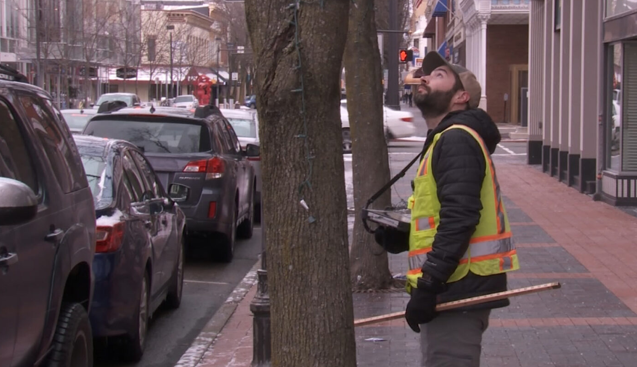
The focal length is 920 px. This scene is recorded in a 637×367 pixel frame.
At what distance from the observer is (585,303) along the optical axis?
7516 mm

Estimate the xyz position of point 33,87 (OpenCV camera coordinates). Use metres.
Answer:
(-1.57, -0.53, 5.08)

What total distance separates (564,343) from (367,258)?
220 centimetres

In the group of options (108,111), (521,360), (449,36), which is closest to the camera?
(521,360)

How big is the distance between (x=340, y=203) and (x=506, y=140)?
29082mm

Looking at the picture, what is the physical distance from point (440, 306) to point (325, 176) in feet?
2.49

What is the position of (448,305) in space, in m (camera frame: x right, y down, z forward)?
(0.52, 0.49, 3.66)

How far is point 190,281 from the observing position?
9.64 metres

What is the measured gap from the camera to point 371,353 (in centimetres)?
615

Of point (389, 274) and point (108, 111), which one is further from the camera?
point (108, 111)

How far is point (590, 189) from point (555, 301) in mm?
8039

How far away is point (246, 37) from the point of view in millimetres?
48579

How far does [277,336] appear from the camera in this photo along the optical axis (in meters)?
3.47

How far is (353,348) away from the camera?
3501mm

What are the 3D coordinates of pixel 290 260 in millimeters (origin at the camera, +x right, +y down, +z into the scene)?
(-104, 282, 3369)

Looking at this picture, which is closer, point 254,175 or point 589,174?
point 254,175

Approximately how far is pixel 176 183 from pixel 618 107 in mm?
7897

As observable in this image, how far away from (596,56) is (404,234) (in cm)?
1205

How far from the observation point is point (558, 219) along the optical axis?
1266cm

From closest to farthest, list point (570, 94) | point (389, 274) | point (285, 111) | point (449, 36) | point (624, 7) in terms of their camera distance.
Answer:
point (285, 111), point (389, 274), point (624, 7), point (570, 94), point (449, 36)

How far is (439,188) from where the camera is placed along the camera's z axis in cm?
363

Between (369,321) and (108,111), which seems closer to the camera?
(369,321)

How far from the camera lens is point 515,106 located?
1535 inches
